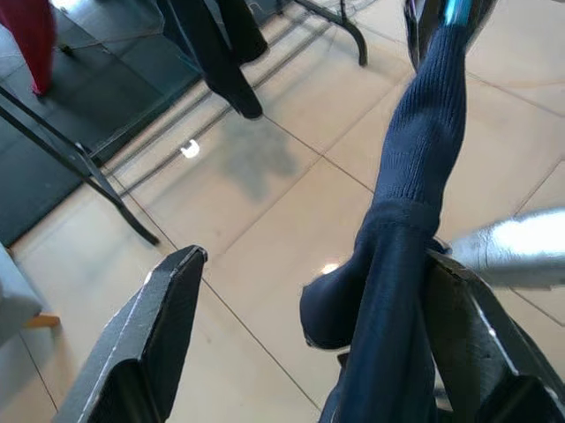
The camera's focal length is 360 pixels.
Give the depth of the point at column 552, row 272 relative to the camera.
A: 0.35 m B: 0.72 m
A
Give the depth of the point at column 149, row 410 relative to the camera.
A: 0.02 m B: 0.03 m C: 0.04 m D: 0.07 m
D
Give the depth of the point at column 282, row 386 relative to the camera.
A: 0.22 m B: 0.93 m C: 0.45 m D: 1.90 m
B
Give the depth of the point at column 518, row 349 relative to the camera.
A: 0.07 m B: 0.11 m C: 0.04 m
A
